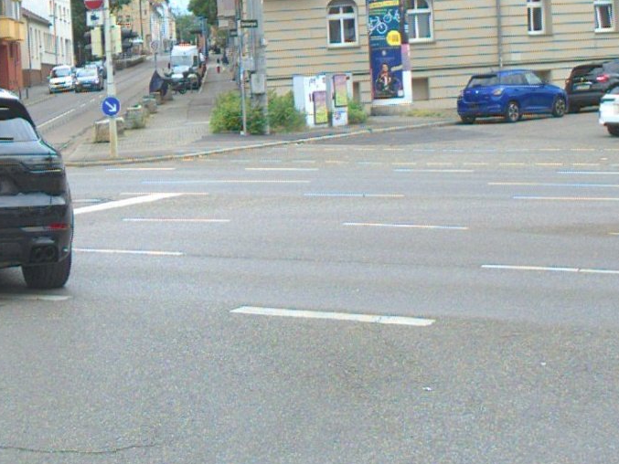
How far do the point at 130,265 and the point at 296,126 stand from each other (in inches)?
1090

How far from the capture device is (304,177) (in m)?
24.9

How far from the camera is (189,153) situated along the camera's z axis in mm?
31484

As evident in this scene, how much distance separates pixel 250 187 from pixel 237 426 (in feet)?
50.0

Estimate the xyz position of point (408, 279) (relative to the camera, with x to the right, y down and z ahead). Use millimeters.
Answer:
(821, 371, 12719)

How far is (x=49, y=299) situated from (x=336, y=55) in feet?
142

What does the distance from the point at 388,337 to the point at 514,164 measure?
17.9 meters

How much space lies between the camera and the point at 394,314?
10.8 m

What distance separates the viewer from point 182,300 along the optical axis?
1144 cm

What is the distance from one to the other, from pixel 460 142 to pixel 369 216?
17.8 metres

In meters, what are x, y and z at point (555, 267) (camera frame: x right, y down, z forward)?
(2.15, 0.28, 13.40)

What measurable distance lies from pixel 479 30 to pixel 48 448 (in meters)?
48.7

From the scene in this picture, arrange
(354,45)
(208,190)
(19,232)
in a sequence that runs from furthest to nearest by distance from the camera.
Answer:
(354,45) > (208,190) > (19,232)

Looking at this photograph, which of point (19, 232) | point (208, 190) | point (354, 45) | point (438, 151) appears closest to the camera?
point (19, 232)

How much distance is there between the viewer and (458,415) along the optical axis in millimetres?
7824

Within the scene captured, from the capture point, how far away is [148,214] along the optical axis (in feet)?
61.9

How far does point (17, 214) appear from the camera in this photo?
10931 mm

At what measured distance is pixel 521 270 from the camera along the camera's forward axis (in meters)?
13.3

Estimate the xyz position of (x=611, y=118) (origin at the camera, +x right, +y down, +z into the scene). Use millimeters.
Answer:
(7345, -2692, 37211)

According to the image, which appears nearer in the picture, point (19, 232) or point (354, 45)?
point (19, 232)

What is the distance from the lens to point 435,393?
8.42 m

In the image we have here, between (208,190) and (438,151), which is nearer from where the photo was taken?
(208,190)
